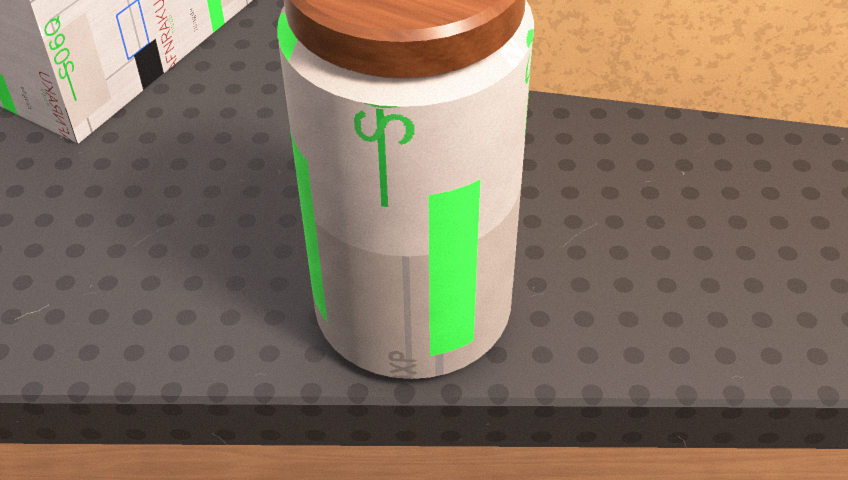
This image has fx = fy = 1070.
Tell me by how much the point at (780, 7) is farther from the camera than the point at (327, 311). Roughly is fine. Write numbers in words. -> Six centimetres.
How far is it from the point at (327, 311) over to the point at (74, 83)? Roughly is fine. Write numbers in words. -> Sixteen centimetres.
From where this photo was taken, how far away is the point at (554, 40)? Roughly is fine. Write numbers in words. -> Forty-four centimetres.
How far does the camera sit from the point at (664, 193)? Roughly is fine. Write numbers in words. -> Forty-two centimetres.
Next, the distance between the point at (554, 40) and the point at (780, 7). Roughly is fine. Write numbers in words. -> Nine centimetres.
What's the distance to the point at (46, 6) from the camera position? Roughly is fine. Write numbers in words. -> Forty centimetres.
How far is the point at (493, 401) from me, looking through this camera? Roughly is fine. Write numbers in words. -> Thirty-six centimetres.
Tell me the distance from the camera to the point at (74, 83). Roughly is fine. Write numbers in words. -> Forty-three centimetres.
